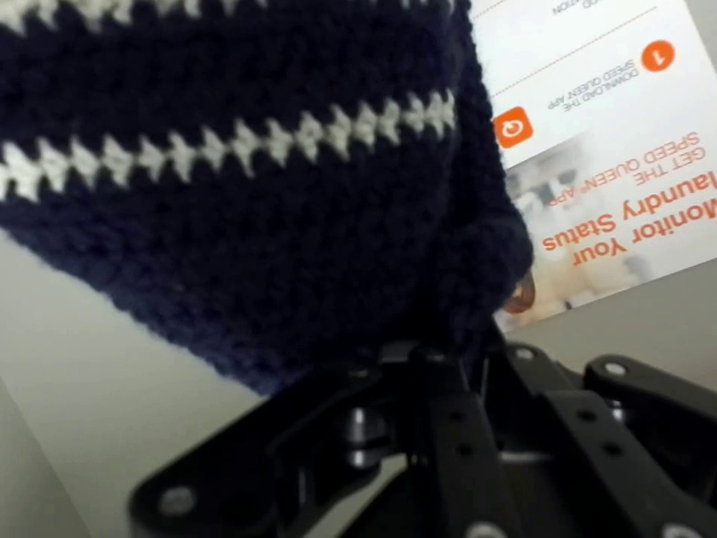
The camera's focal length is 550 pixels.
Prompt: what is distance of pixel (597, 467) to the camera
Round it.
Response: Depth: 8 cm.

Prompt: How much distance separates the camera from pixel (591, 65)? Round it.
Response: About 63 cm from the camera.

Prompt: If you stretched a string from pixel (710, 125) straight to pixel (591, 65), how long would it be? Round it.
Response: Straight line: 14 cm.

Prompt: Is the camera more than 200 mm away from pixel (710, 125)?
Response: Yep.

